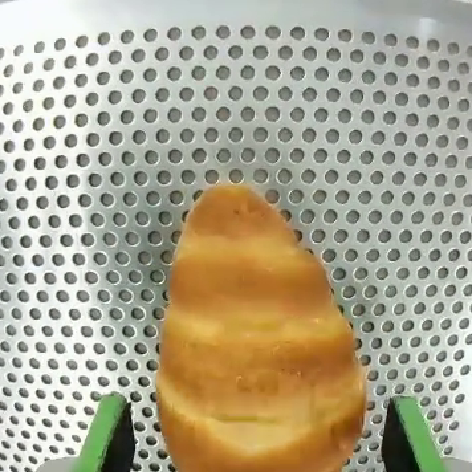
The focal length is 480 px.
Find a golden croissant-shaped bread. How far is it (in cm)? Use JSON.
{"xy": [261, 385], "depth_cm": 13.0}
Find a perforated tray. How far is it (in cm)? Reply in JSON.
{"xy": [35, 125], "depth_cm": 15.1}
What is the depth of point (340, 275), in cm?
17.1
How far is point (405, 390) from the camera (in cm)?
18.4
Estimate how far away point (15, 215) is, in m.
0.158
